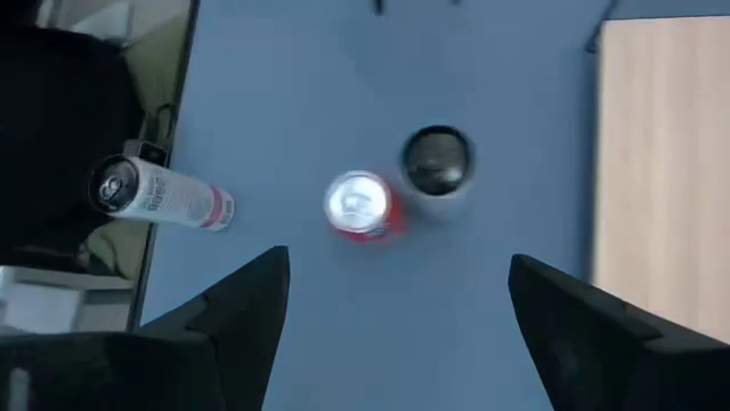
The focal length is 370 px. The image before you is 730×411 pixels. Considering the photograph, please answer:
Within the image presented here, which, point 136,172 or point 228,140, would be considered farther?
point 228,140

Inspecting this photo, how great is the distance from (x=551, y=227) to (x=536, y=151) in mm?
84

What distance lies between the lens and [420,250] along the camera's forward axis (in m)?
0.395

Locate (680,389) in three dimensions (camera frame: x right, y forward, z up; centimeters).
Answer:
(4.7, 5.5, -2.7)

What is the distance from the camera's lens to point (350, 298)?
1.303ft

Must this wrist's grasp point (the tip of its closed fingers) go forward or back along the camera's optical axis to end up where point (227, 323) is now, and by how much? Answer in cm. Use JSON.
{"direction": "back", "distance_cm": 4.3}

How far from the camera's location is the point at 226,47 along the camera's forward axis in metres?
0.523

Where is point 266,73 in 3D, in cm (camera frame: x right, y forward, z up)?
(-13.9, 50.1, 18.2)

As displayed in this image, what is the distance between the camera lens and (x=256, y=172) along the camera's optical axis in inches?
18.24

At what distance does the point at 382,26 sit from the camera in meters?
0.475

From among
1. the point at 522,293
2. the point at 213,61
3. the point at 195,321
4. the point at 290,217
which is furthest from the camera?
the point at 213,61

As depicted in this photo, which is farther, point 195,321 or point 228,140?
point 228,140

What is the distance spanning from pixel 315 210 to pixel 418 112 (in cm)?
16.8

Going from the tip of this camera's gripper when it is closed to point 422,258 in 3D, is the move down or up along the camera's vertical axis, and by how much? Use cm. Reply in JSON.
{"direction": "down", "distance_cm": 3.5}

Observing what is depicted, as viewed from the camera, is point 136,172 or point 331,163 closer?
point 136,172

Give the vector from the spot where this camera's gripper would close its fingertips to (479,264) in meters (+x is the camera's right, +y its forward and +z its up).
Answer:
(0.102, 0.270, -0.039)

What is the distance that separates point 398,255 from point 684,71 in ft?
1.062

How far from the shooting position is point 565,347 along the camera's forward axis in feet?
0.265

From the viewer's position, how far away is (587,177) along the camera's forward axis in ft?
1.248

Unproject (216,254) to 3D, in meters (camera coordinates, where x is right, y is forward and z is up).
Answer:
(-0.184, 0.444, -0.055)

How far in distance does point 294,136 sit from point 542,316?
41.9 cm

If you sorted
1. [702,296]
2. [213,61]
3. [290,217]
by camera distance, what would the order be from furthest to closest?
[213,61], [290,217], [702,296]

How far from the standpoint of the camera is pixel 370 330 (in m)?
0.385

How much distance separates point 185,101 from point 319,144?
0.718 ft

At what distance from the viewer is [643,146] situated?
0.341 metres

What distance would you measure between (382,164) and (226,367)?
1.226 feet

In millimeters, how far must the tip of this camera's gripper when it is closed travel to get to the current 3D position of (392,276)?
290
